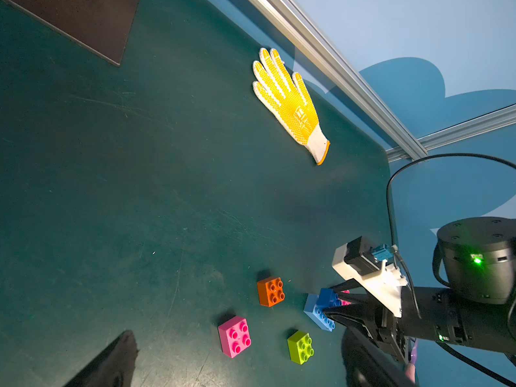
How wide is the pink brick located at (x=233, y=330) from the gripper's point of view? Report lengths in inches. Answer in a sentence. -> The pink brick located at (x=233, y=330) measures 1.4 inches across.
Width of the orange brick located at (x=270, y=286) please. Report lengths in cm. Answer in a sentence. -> The span of the orange brick located at (x=270, y=286) from edge to edge is 3.6 centimeters.
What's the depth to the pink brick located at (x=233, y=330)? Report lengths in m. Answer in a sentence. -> The distance between the lens and the pink brick located at (x=233, y=330) is 0.255 meters.
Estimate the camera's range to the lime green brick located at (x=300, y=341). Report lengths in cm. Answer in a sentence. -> The lime green brick located at (x=300, y=341) appears at a camera distance of 33.0 centimeters.
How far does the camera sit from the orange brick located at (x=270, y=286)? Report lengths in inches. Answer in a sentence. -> The orange brick located at (x=270, y=286) is at a depth of 11.9 inches.
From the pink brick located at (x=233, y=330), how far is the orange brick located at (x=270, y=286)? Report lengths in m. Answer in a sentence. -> The estimated distance from the orange brick located at (x=270, y=286) to the pink brick located at (x=233, y=330) is 0.075 meters.
